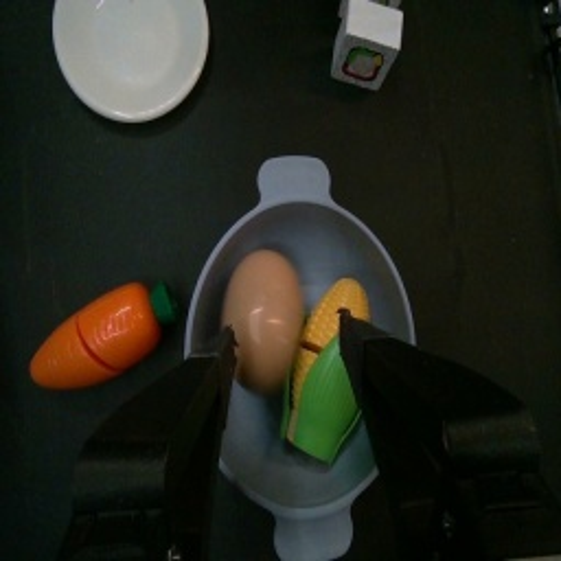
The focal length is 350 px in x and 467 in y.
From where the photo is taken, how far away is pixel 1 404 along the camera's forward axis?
222 millimetres

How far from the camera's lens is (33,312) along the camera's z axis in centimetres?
22.9

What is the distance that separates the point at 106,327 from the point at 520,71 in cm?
35.8

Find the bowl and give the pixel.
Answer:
[281,213]

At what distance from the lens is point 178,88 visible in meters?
0.247

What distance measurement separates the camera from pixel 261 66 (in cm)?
26.4

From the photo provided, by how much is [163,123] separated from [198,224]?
6.2 centimetres

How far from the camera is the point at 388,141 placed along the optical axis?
272 millimetres

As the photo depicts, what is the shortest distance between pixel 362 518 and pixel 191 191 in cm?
21.1

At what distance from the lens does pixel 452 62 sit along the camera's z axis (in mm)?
286

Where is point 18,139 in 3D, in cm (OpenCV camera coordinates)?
(-18.4, -7.6, 23.8)

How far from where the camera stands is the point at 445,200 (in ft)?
0.897

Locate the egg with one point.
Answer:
[268, 314]

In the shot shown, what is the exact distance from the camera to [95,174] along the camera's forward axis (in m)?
0.242

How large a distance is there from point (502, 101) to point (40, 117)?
363mm

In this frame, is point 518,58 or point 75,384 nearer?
point 75,384

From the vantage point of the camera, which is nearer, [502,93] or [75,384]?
[75,384]

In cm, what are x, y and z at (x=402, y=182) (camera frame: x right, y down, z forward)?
(9.5, -5.9, 27.0)
